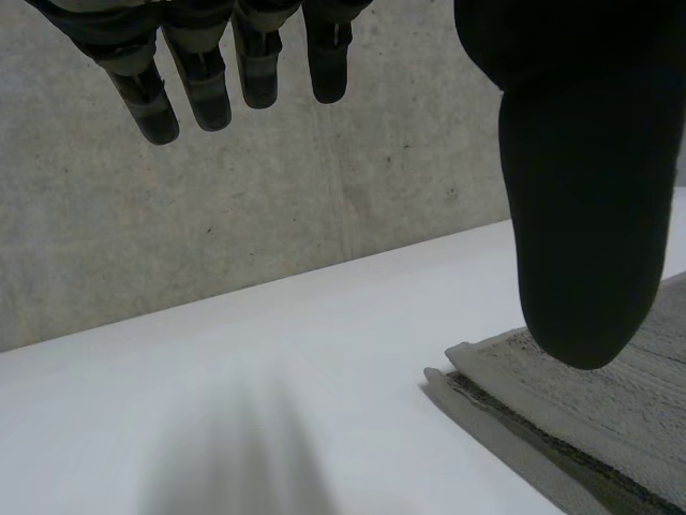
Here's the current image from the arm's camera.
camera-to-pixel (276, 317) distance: 528 millimetres
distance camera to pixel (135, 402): 385 millimetres
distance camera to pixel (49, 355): 520 millimetres
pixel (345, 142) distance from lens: 681 millimetres
